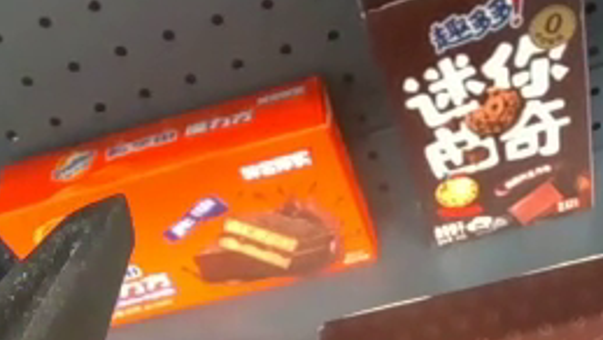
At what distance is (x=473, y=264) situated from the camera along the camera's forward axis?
1.311ft

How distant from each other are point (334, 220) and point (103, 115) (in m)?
0.129

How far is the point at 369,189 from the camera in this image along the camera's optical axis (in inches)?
17.47

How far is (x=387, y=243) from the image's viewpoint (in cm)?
43.0

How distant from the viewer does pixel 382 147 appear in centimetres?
42.9

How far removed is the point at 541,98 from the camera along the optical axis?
355 mm

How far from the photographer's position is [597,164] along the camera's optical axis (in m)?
0.425

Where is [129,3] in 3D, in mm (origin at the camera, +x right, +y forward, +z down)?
(-77, 374, -75)

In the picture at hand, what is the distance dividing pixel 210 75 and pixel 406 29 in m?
0.113

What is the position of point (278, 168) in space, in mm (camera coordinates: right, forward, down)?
(-9, 378, 0)

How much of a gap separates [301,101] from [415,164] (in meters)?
0.063

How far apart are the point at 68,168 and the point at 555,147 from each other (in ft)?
0.788

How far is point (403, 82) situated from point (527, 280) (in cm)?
17.0

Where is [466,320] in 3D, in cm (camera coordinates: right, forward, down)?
(4.2, 18.9, 3.8)

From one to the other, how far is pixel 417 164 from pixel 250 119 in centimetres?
8.4

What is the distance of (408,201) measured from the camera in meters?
0.444

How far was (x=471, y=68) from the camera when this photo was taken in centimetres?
34.4

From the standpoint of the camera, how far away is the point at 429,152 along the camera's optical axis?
0.375 meters
